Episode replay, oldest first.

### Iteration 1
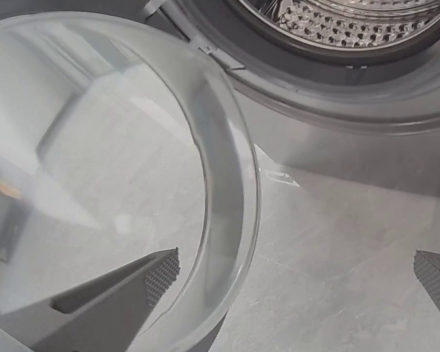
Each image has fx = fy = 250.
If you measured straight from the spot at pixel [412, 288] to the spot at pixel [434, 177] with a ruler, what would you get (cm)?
21.1 centimeters
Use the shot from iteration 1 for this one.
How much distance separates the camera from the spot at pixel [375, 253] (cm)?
43.7 centimeters

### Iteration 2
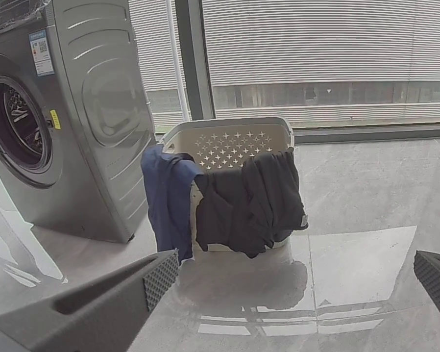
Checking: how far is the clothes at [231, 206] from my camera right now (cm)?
63.8 centimeters
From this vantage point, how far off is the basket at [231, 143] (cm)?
86.1 centimeters
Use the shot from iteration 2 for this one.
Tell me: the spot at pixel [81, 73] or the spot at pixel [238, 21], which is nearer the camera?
the spot at pixel [81, 73]
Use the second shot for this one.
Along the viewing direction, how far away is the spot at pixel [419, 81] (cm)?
102.6 centimeters

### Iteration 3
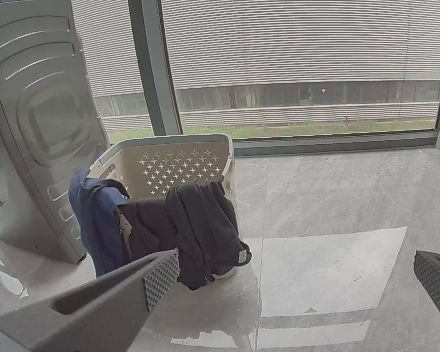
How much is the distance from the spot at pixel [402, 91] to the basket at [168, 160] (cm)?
113.6 centimeters
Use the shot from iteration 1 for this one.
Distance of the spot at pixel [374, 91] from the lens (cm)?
23.3 centimeters

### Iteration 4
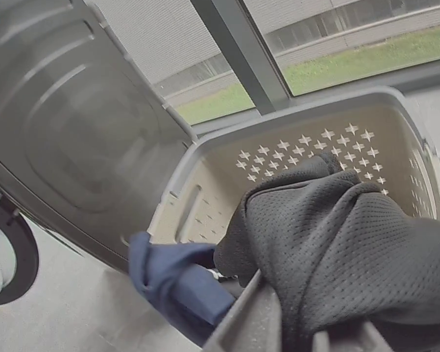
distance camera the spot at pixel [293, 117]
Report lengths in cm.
37.0 centimeters
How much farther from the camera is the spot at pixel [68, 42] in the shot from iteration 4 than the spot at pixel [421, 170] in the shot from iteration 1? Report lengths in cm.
14.9 centimeters
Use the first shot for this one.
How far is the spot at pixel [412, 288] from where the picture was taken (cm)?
36.5 centimeters
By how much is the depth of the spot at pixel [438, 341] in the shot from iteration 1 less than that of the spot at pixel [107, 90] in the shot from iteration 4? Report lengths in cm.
24.2 centimeters
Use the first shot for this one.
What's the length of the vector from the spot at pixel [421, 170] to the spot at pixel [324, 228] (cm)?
25.8 centimeters
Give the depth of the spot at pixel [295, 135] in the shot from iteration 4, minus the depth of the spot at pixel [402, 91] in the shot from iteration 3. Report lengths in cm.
-60.9 centimeters
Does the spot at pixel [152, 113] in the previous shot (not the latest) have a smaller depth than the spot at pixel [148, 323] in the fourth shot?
no
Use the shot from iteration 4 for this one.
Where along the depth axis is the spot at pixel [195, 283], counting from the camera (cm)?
28.6 centimeters
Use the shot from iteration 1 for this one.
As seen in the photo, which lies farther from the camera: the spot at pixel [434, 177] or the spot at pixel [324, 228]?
the spot at pixel [324, 228]
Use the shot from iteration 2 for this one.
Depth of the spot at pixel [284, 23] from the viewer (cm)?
104.7 centimeters
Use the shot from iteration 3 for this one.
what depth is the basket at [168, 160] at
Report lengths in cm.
81.2 centimeters
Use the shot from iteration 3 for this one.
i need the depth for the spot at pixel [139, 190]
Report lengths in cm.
86.8 centimeters
